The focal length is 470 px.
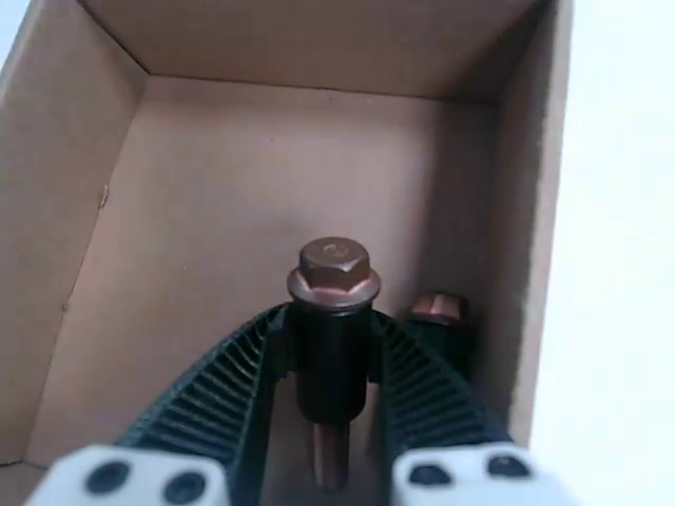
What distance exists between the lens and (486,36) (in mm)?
138

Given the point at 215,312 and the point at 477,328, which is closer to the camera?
the point at 477,328

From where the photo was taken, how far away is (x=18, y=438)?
0.516ft

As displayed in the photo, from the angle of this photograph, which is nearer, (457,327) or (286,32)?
(457,327)

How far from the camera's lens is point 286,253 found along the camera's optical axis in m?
0.163

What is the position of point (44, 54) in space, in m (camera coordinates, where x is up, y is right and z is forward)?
(0.063, -0.096, 0.150)

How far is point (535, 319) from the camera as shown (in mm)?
99

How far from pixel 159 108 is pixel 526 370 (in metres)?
0.165

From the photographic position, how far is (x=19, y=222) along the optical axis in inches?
5.94

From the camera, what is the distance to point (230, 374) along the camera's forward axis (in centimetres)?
10.1

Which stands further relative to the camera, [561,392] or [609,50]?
[609,50]

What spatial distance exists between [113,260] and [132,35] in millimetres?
82

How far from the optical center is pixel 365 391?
5.15 inches

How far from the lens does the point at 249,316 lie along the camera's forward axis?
0.159m

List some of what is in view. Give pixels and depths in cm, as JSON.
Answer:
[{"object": "copper bolt", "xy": [334, 269], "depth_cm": 11.1}, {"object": "cardboard box", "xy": [242, 200], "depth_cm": 17.2}, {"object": "black sleeve", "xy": [328, 365], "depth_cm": 12.0}]

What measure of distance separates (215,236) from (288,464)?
80mm

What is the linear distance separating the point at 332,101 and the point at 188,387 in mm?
118

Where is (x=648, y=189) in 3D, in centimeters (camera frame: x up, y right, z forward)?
(2.0, 9.5, 15.0)
